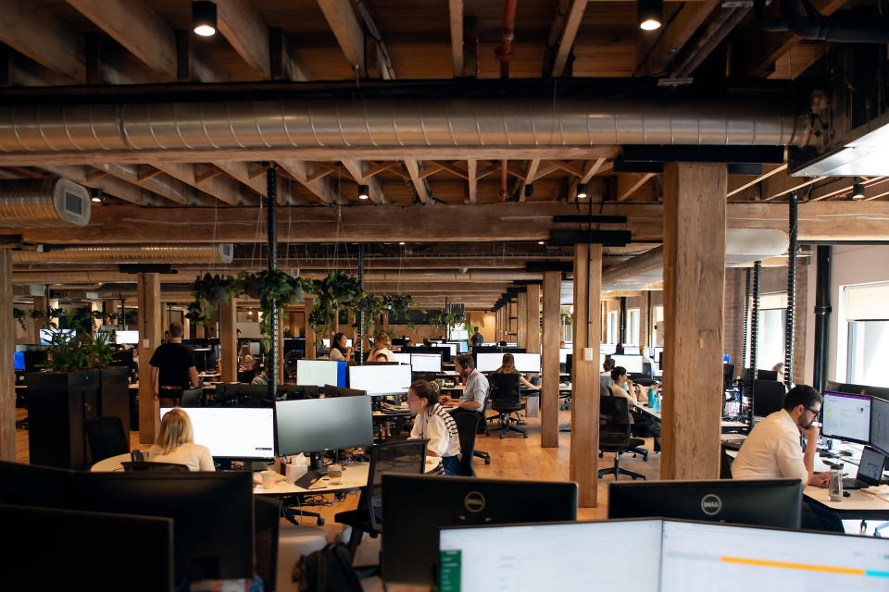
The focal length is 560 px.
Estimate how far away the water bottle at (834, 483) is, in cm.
371.5
